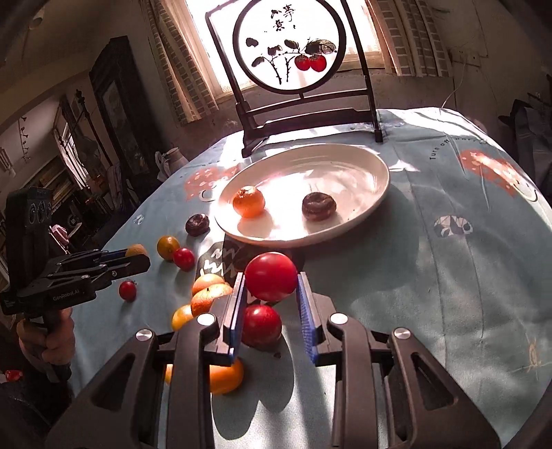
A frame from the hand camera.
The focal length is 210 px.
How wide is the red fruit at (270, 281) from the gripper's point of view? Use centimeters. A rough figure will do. 3
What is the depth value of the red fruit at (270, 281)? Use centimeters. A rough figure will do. 11
